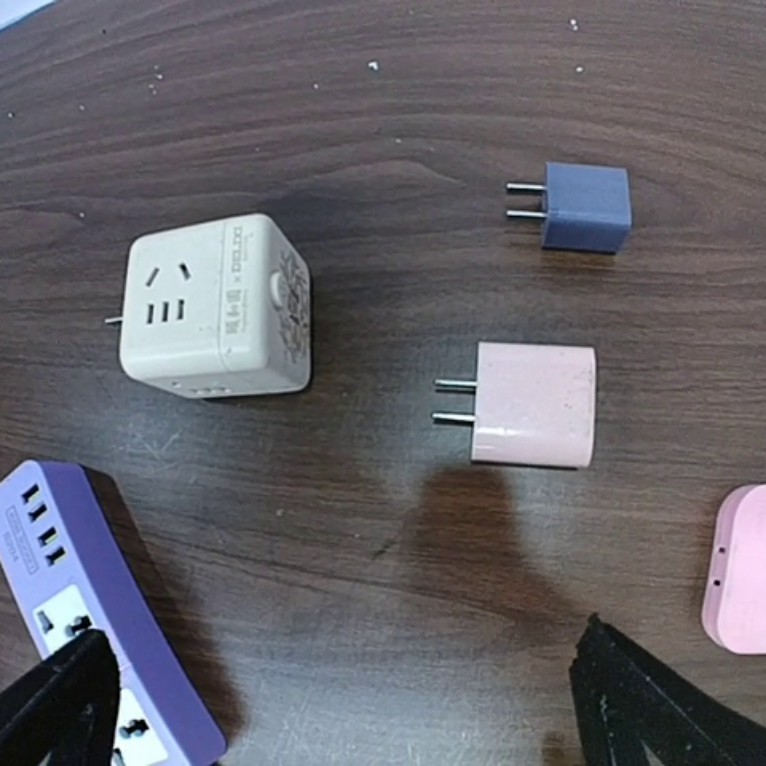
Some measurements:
Would the test x < width / 2 evaluate to true for the grey adapter at (583, 211)? Answer: No
Which direction in the picture, right or left, would the grey adapter at (583, 211) travel if it were pushed directly away from the gripper? Answer: Right
If you slide a sheet of paper down over the printed photo from its top edge, which of the pale pink adapter at (533, 415) or the grey adapter at (583, 211) gets hidden first? Answer: The grey adapter
